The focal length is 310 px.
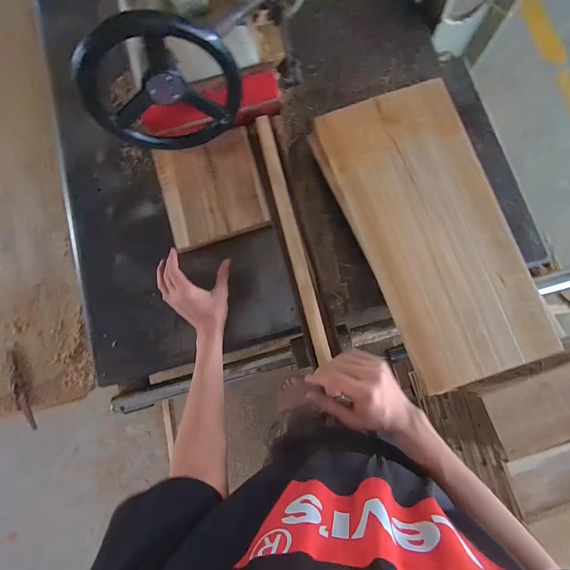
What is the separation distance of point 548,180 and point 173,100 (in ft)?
5.773

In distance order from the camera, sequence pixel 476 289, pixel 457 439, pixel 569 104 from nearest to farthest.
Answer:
pixel 476 289
pixel 457 439
pixel 569 104

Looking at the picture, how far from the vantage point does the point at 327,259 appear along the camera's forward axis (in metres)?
0.598

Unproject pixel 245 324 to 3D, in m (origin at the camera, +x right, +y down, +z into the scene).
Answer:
(-0.076, 0.079, 0.604)

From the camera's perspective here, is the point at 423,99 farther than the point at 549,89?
No

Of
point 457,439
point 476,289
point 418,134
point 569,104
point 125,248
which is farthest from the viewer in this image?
point 569,104

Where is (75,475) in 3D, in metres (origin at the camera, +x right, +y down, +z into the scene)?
(-0.909, 0.830, 1.355)

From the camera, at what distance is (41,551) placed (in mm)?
1323

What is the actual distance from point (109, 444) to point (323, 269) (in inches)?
53.91

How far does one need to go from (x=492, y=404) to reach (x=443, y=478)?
44.5 centimetres

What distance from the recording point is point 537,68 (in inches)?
58.31

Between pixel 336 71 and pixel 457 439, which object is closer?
pixel 336 71

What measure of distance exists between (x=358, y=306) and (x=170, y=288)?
0.346m

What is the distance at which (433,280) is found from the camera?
1.700ft

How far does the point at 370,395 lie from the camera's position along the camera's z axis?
15.03 inches

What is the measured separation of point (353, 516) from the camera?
0.869 ft

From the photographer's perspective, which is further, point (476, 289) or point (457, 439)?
point (457, 439)

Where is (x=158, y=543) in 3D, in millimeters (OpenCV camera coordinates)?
(-101, 208, 246)

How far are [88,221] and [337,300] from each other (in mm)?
532

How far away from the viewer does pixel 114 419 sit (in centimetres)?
138.9

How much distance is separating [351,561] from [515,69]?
7.042 feet

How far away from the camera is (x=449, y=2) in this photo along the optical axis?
2.077ft

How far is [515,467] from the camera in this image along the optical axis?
0.669 meters
